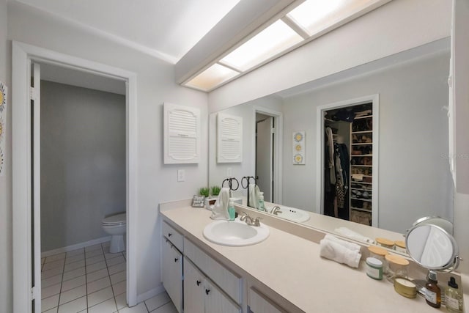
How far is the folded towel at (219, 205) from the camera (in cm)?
158.9
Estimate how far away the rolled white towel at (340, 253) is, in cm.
90.0
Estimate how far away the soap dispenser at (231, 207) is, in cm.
152.4
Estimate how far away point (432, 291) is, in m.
0.64
